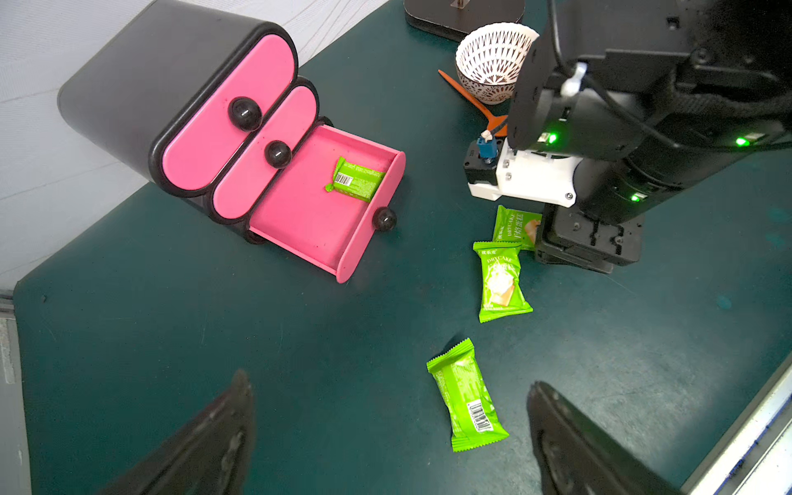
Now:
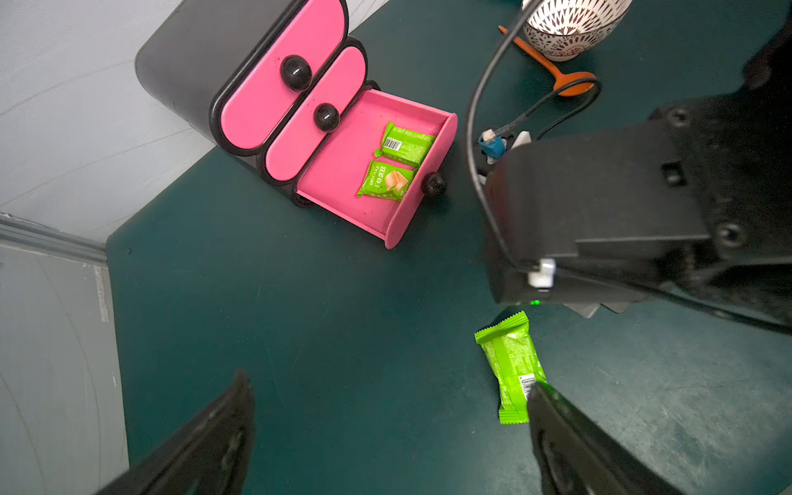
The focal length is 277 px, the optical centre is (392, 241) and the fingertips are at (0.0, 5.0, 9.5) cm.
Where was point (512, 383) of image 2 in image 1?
[461, 411]
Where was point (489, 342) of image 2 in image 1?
[440, 371]
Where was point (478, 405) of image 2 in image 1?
[432, 435]
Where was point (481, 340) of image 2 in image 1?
[432, 370]
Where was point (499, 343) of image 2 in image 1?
[448, 372]
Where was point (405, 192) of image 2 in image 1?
[357, 226]
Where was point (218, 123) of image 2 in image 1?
[159, 166]
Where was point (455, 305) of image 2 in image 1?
[407, 336]
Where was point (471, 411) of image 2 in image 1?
[426, 442]
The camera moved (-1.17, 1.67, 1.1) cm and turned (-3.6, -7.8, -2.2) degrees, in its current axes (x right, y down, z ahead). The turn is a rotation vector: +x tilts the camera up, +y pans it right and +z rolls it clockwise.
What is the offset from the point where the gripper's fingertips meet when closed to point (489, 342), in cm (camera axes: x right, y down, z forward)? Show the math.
Match in image 1: (440, 371)
Lens distortion: small
Without the rotation = (440, 371) rotated by (3.6, 7.8, 2.2) degrees = (473, 357)
Disparity in x = 473 - 489 = -16 px
Pixels from centre = 473 - 392 = 81 px
Depth = (focal length * move right - pixels from centre * move ahead) / disparity = (277 * (-1.17) - 81 * 1.1) / (-16) = (-324.09 - 89.1) / (-16) = -413.19 / (-16) = 25.8 cm
Right of the camera ~ 9.0 cm
Down from the camera ~ 8.8 cm
Offset = (right, down, depth) - fingertips = (9.0, 8.8, 25.8) - (0.0, 5.0, 9.5) = (9.0, 3.8, 16.3) cm
Between the fingers? no
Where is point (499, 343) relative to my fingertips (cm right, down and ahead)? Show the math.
Match in image 1: (448, 372)
Lens distortion: small
Without the rotation = (448, 372) rotated by (3.6, 7.8, 2.2) degrees = (482, 358)
Disparity in x = 482 - 499 = -17 px
Pixels from centre = 482 - 392 = 90 px
Depth = (focal length * move right - pixels from centre * move ahead) / disparity = (277 * (-1.17) - 90 * 1.1) / (-17) = (-324.09 - 99) / (-17) = -423.09 / (-17) = 24.9 cm
Right of the camera ~ 9.6 cm
Down from the camera ~ 8.7 cm
Offset = (right, down, depth) - fingertips = (9.6, 8.7, 24.9) - (0.0, 5.0, 9.5) = (9.6, 3.7, 15.4) cm
Between the fingers? no
